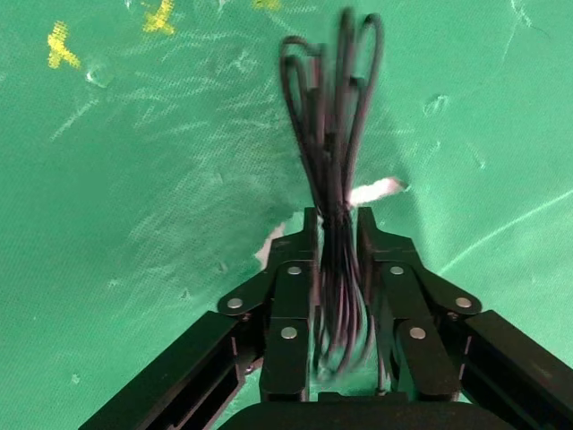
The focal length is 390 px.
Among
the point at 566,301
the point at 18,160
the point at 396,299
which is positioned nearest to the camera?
the point at 396,299

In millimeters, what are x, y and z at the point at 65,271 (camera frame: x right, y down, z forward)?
(-100, 26, 185)

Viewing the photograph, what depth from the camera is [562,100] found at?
20.3 centimetres

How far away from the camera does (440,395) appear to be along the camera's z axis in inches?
2.73

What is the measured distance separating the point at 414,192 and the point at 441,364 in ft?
0.445

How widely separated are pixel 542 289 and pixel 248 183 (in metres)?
0.179

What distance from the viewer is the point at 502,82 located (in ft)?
0.651

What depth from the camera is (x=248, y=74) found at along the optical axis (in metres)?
0.185

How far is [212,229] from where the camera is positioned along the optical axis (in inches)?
7.51

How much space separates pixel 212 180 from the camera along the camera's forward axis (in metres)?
0.188

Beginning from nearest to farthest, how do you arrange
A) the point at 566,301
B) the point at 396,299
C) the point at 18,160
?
the point at 396,299
the point at 18,160
the point at 566,301

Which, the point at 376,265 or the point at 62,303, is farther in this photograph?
the point at 62,303

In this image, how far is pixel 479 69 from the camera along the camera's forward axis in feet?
0.644

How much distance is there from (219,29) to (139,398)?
161 millimetres

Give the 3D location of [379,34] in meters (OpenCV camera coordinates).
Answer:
(0.045, -0.088, 0.187)

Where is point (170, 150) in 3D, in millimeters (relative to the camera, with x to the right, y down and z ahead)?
(-53, -30, 185)

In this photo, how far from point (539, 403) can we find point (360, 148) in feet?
0.466

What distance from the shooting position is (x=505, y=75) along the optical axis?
19.8 centimetres

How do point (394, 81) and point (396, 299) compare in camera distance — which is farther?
point (394, 81)

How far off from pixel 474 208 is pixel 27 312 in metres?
0.226

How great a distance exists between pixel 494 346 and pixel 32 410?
208 mm

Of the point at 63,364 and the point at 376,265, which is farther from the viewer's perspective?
the point at 63,364

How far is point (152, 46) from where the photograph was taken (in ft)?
0.589
